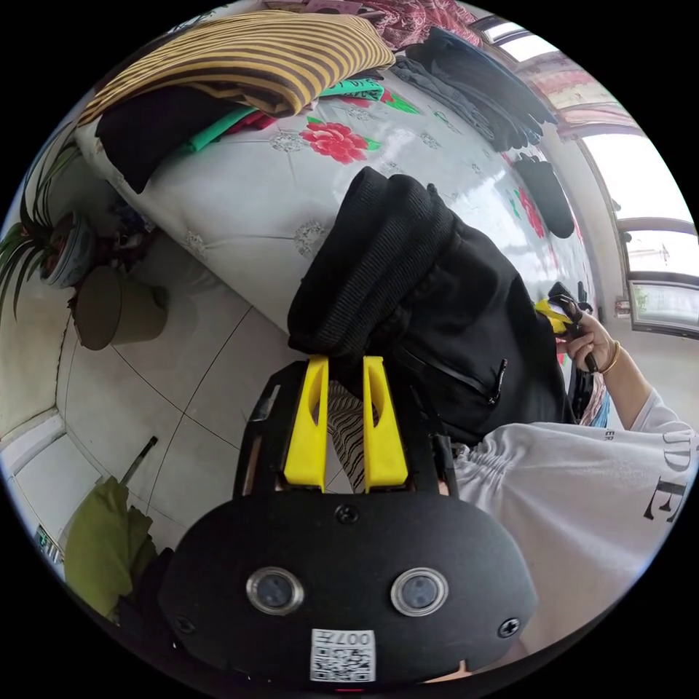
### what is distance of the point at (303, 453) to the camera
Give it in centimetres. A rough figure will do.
around 7cm

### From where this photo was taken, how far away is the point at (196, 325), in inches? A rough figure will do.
around 30in

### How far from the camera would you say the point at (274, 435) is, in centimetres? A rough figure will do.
around 7cm

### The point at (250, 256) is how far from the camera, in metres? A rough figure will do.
around 0.15m

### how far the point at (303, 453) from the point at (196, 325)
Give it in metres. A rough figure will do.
around 0.99m

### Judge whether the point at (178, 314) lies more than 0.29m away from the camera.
yes

